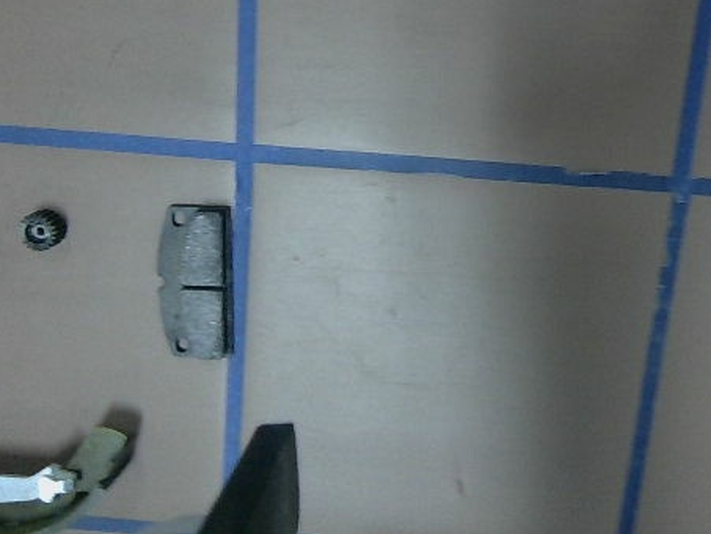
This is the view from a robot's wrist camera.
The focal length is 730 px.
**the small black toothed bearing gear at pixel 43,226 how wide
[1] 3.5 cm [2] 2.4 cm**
[2] 2.4 cm

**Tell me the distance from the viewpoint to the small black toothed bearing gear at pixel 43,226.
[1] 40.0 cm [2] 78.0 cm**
[1] 40.0 cm

